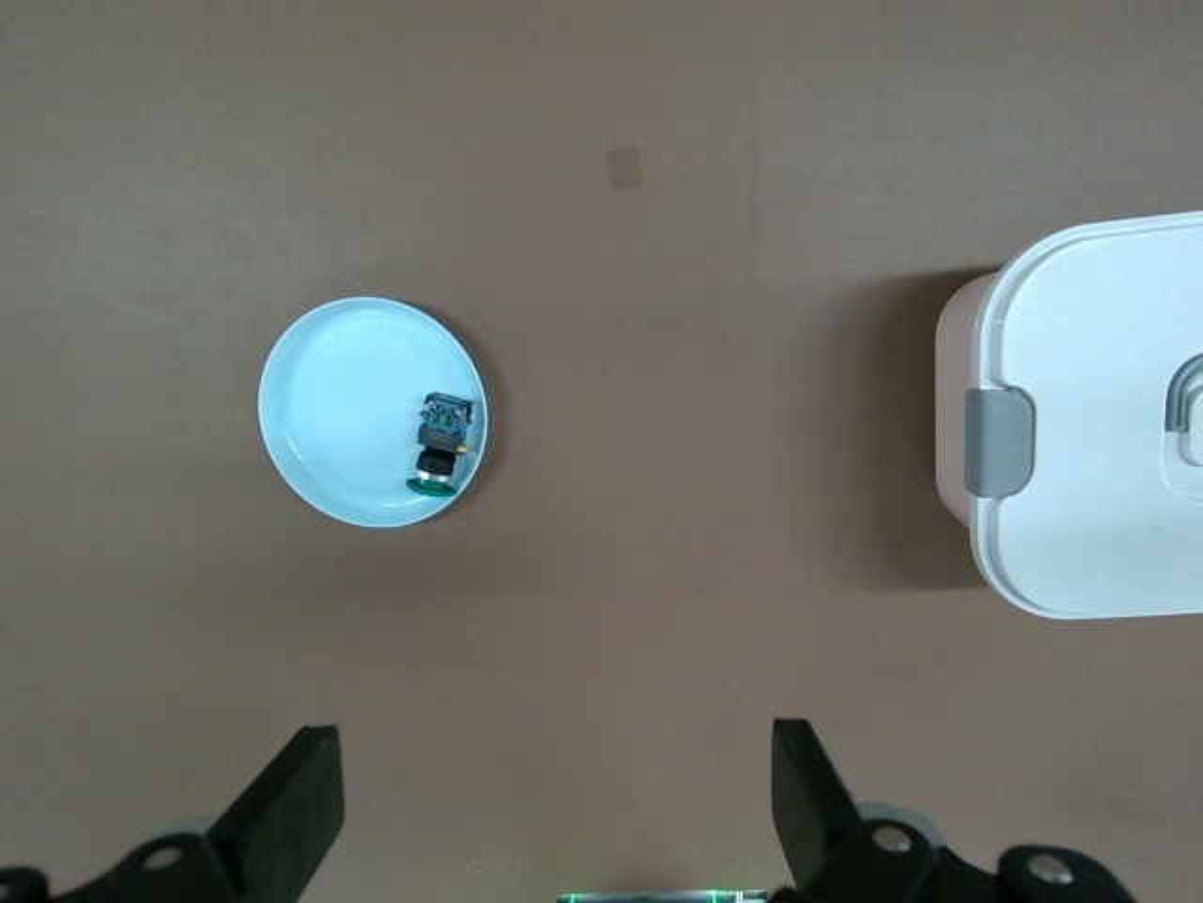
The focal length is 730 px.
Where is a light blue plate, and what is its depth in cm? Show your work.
Location: (352, 371)
Opposite edges: (262, 375), (483, 449)
Size in the image = sqrt((483 - 262)^2 + (449 - 375)^2) = 233 px
Actual size: about 18.6 cm
Distance from the camera = focal length * actual size / size in the image = 730 * 18.6 / 233 = 58.3 cm
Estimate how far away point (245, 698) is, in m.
0.653
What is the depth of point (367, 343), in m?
0.580
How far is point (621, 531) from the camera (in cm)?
60.3
